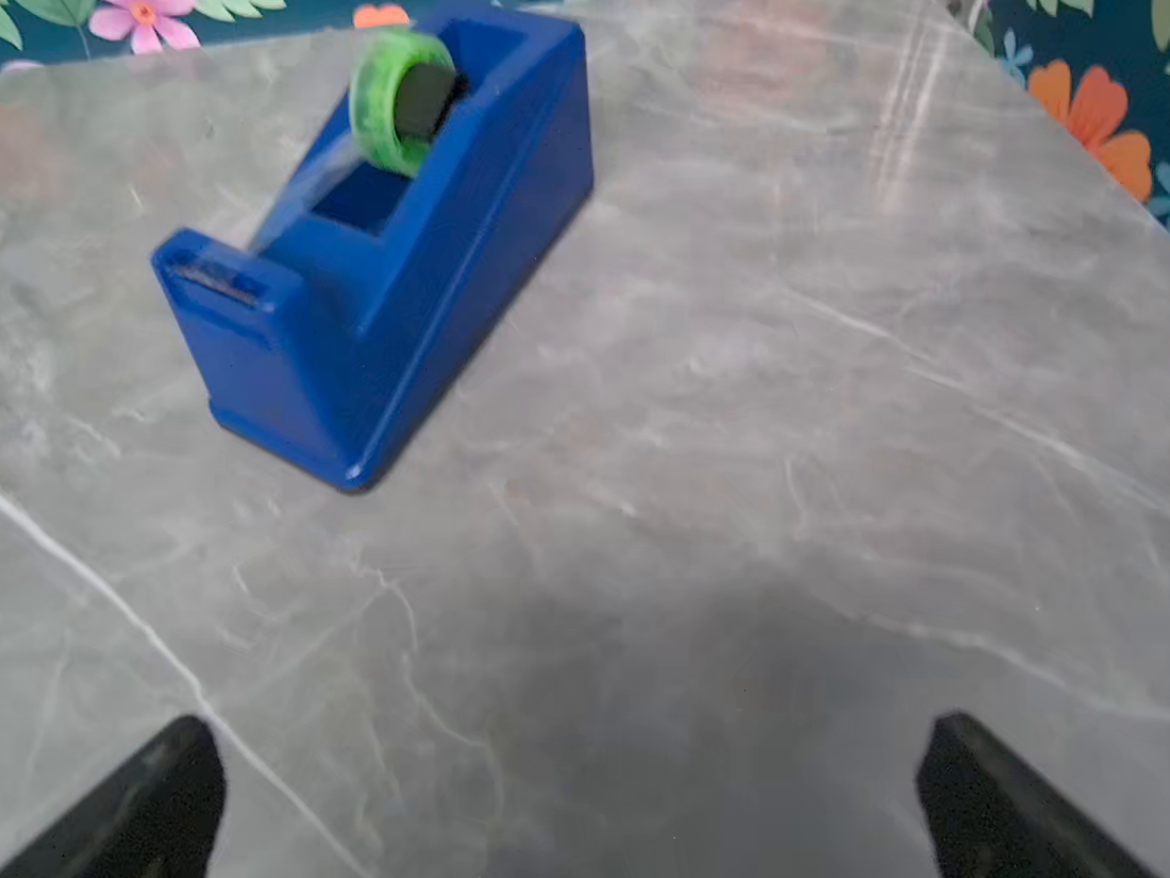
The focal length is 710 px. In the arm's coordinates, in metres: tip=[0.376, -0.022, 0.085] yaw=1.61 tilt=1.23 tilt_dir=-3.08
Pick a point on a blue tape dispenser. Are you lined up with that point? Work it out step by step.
Blue tape dispenser: pixel (383, 255)
Spot straight below the gripper: (574, 875)
Offset right in the image ≈ -0.048 m
Offset up in the image ≈ 0.126 m
Image right, in the arm's axes = (cos(yaw), sin(yaw)) = (cos(1.61), sin(1.61)) = (-0.039, 0.999)
Image up, in the arm's axes = (-sin(yaw), cos(yaw)) = (-0.999, -0.039)
Move = offset right × image right + offset up × image up = -0.048 × (-0.039, 0.999) + 0.126 × (-0.999, -0.039) = (-0.124, -0.053) m
Goal = tip + move = (0.376, -0.022) + (-0.124, -0.053) = (0.252, -0.075) m
Length of the move = √((-0.124)² + (-0.053)²) = 0.135 m
Lined up (within 0.02 m)? 0.135 ≥ 0.02, so no
